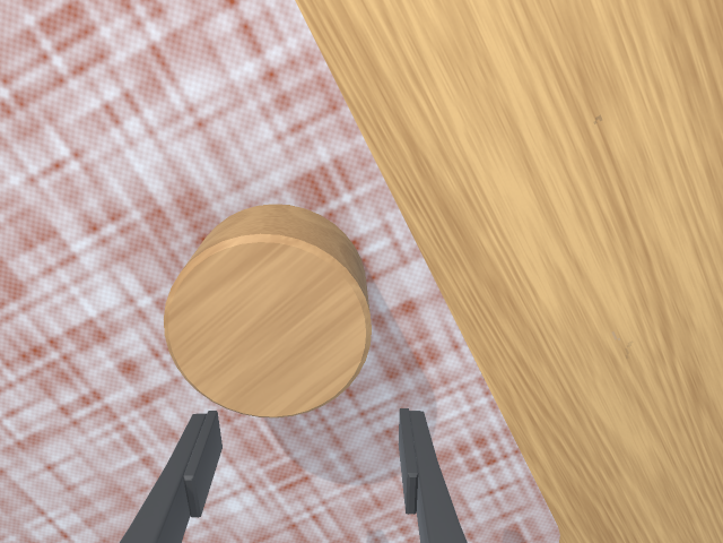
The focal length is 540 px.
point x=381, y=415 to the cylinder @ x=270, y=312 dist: 6.4 cm
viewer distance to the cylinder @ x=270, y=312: 12.3 cm
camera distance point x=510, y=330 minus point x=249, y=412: 2.7 cm
